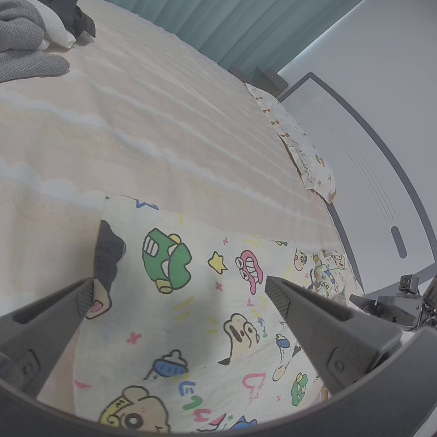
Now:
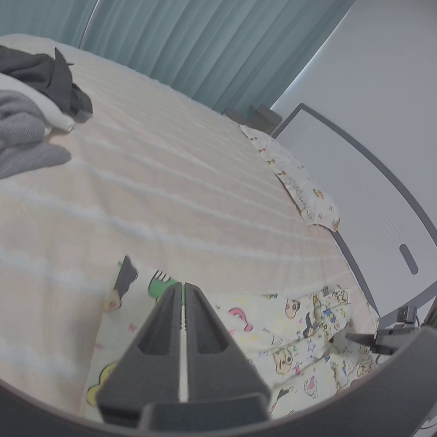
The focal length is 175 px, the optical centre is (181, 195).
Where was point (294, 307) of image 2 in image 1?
[302, 260]
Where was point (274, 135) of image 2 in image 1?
[280, 99]
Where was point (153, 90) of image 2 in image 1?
[158, 34]
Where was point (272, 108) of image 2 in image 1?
[279, 73]
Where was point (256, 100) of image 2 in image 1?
[263, 63]
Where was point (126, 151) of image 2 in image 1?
[130, 74]
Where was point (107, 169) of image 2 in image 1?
[110, 85]
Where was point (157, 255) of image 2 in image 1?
[165, 176]
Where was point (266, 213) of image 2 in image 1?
[271, 166]
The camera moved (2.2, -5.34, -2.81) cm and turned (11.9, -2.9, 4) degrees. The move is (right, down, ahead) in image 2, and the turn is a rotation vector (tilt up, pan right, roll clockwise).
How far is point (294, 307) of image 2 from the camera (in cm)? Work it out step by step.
Match in image 1: (302, 260)
Lens distortion: too large to triangulate
Depth by eye ≈ 22.6 cm
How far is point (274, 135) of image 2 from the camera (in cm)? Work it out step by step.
Match in image 1: (280, 99)
Lens distortion: too large to triangulate
Depth by eye ≈ 130.3 cm
